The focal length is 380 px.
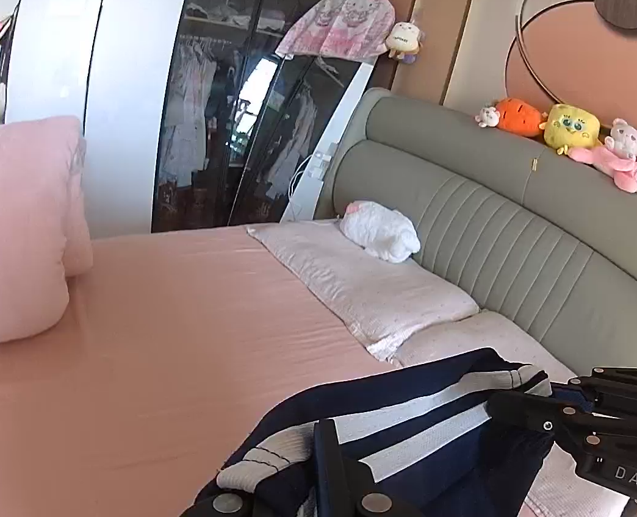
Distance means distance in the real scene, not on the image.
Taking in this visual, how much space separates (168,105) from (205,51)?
36.4 centimetres

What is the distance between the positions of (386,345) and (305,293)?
10.90 inches

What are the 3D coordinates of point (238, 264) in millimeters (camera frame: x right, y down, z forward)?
(-233, 14, 1094)

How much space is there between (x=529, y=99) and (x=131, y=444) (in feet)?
4.769

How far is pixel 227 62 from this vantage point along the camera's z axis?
6.190 feet

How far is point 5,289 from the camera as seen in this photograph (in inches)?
21.09

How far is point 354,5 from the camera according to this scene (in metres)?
1.604

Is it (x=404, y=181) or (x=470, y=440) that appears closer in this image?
(x=470, y=440)

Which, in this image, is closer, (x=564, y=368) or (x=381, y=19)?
(x=564, y=368)

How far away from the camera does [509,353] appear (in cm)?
85.0

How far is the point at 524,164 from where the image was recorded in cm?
101.5

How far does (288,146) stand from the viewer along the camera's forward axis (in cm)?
237.9

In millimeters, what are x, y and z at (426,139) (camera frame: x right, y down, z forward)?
(392, -449, 1312)

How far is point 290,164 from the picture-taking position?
244.2cm

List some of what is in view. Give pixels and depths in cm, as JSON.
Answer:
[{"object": "grey headboard", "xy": [518, 244], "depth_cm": 100.5}, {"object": "pink bed", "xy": [61, 414], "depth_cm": 45.3}]

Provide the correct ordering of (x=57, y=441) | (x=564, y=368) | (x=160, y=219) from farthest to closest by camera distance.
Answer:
(x=160, y=219) → (x=564, y=368) → (x=57, y=441)

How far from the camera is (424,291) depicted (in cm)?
106.3

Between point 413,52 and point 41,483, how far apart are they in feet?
5.934
